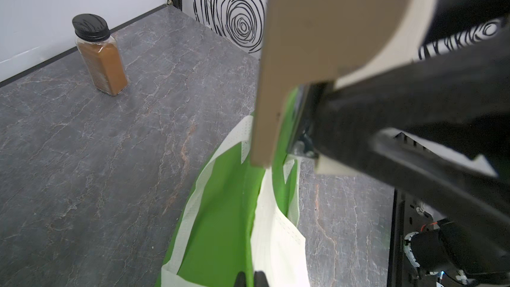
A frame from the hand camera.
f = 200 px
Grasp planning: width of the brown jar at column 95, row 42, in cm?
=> 5.4 cm
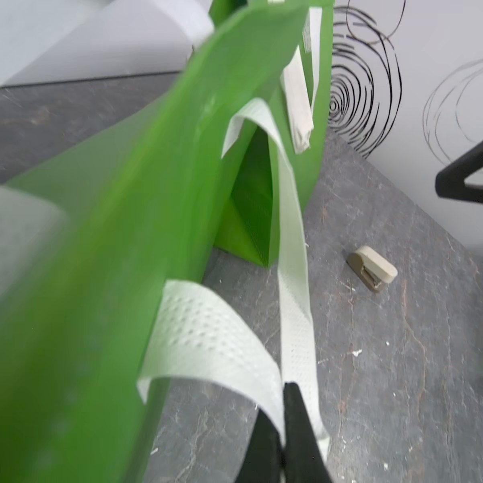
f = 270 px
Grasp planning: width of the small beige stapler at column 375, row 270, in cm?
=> 4.2 cm
